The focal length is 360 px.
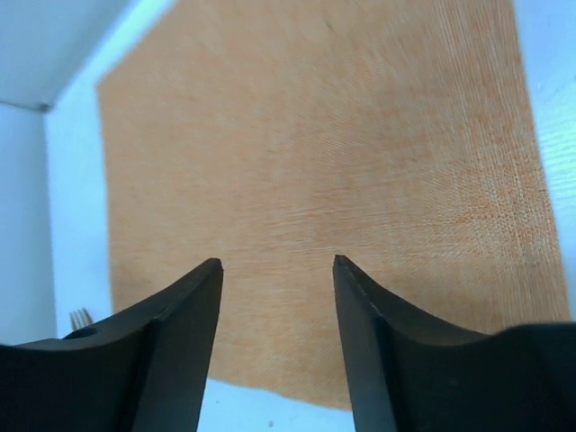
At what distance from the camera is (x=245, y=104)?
0.315m

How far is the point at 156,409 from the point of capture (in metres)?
0.077

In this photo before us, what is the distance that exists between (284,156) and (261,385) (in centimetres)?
18.6

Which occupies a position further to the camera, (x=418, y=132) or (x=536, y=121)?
(x=418, y=132)

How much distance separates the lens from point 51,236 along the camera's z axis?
697 mm

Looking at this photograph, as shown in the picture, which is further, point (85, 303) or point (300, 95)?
point (85, 303)

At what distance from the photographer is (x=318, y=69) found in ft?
0.844

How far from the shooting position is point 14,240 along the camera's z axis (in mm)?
665

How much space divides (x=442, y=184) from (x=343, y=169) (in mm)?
65

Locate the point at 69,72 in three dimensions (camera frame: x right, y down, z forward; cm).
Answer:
(-38.5, -25.6, 61.6)

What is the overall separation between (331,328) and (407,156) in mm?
123

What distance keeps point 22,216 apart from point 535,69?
81.9cm

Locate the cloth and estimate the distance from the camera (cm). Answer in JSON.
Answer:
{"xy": [315, 153], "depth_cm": 25.5}

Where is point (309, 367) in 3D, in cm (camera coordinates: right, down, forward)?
(1.4, 10.7, 25.5)

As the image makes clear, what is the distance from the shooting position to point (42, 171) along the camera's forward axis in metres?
0.720

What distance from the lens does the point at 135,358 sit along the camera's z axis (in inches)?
2.65

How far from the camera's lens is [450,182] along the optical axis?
0.194m

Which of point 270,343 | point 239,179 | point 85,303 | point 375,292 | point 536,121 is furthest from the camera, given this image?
point 85,303
